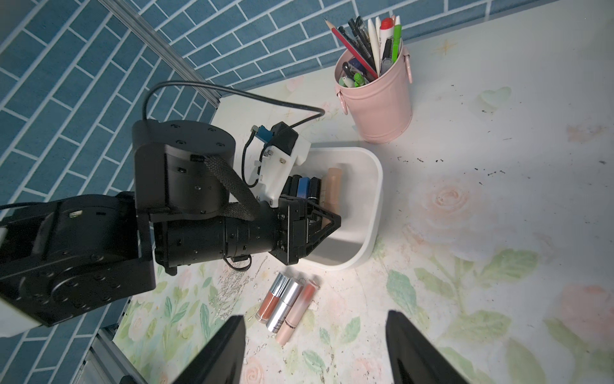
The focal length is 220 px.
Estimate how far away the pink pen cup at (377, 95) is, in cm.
32.2
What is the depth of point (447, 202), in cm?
29.3
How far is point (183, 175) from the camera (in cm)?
14.9
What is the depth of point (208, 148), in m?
0.153
